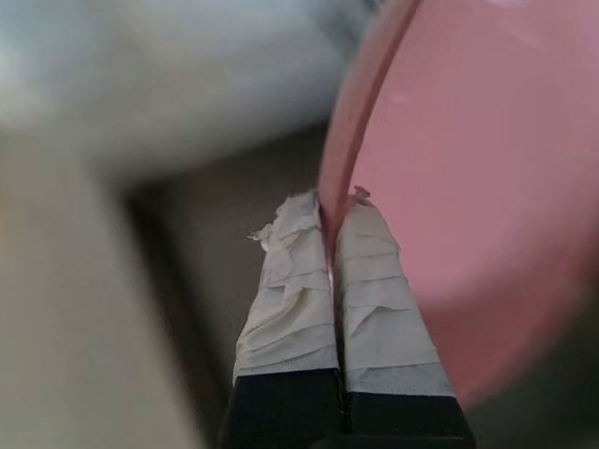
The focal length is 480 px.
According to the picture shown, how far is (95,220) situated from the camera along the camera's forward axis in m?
0.398

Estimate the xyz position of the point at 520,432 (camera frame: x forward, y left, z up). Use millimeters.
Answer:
(515, -235, -223)

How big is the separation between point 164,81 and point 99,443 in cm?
31.2

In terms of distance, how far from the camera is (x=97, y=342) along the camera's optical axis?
38.0cm

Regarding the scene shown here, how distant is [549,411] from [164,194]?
1.588ft

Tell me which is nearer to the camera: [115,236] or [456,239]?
[456,239]

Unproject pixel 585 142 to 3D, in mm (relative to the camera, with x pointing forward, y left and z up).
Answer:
(216, -125, 36)

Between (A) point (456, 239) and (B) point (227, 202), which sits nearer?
(A) point (456, 239)

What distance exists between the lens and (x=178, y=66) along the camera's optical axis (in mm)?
433

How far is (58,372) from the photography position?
1.221ft

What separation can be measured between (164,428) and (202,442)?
1.28 inches

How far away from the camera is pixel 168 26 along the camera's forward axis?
0.423 m

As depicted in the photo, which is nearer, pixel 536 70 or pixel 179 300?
pixel 536 70

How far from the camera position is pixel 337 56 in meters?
0.455

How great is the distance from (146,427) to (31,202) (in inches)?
8.32

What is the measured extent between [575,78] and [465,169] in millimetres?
59

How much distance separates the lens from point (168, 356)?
0.384 metres

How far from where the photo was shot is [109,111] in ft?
1.370

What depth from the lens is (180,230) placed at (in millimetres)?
475

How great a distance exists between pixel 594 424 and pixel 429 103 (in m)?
0.478

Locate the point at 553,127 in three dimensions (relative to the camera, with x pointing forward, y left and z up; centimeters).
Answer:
(20.5, -10.6, 4.1)
